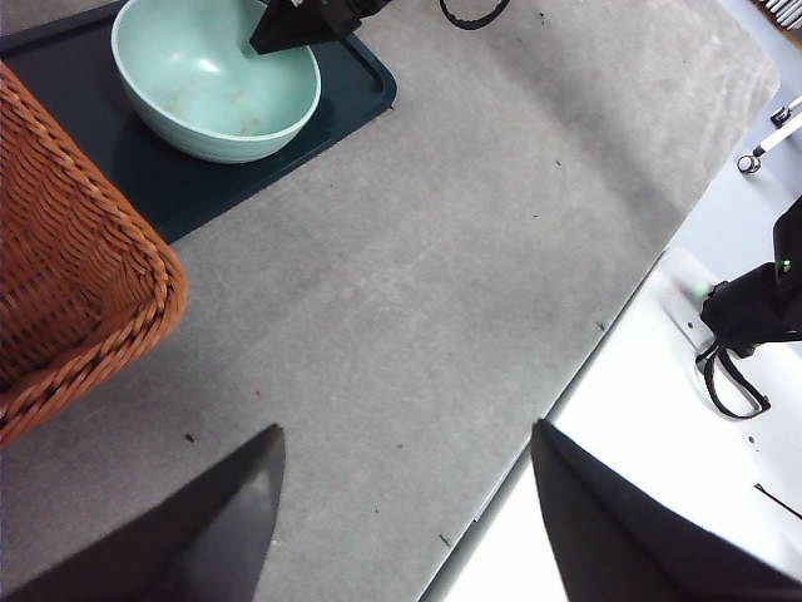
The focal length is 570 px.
three-part TCP move to the tray at [188, 183]	Left 14.3 cm, then up 1.4 cm, then forward 26.4 cm.
jaw tips to the bowl at [219, 83] forward along the gripper's pointing direction	32.4 cm.
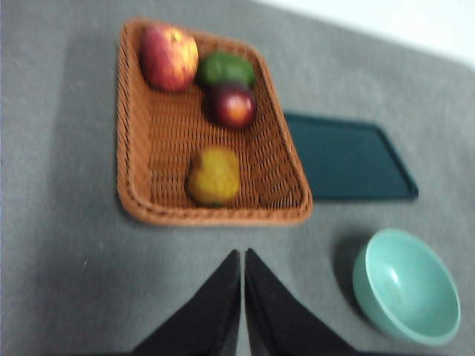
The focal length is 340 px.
jaw tips to the wicker basket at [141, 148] forward along the gripper's pointing direction	23.4 cm.
